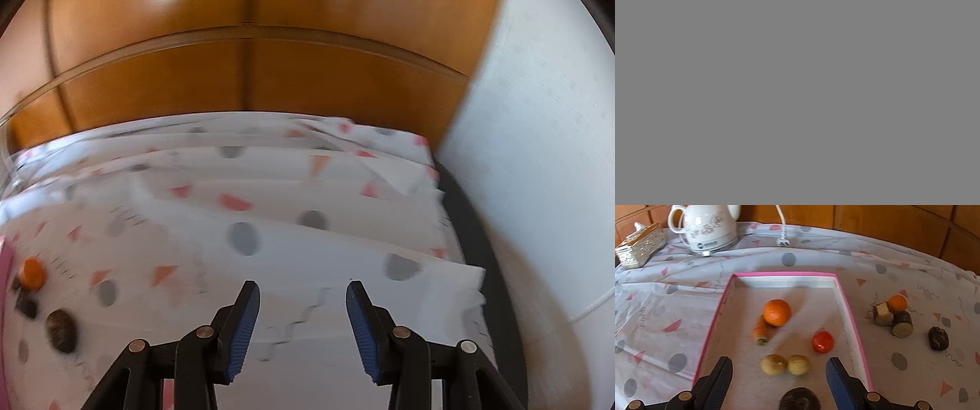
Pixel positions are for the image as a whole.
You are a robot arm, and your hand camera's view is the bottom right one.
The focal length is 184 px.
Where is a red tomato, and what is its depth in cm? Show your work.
Pixel: (822, 341)
Edges: (814, 334), (831, 350)
Apparent span = sqrt((831 - 814)^2 + (350 - 334)^2) = 23 px
Actual span: about 2.9 cm
Distance from the camera = focal length * actual span / apparent span = 184 * 2.9 / 23 = 23.2 cm
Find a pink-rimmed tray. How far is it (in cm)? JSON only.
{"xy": [809, 307], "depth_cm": 29.2}
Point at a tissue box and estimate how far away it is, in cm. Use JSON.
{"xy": [641, 245], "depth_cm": 45.1}
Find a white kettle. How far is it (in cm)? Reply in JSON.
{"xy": [709, 221], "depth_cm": 40.1}
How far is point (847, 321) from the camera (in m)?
0.250
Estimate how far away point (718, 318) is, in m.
0.253
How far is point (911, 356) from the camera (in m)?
0.222
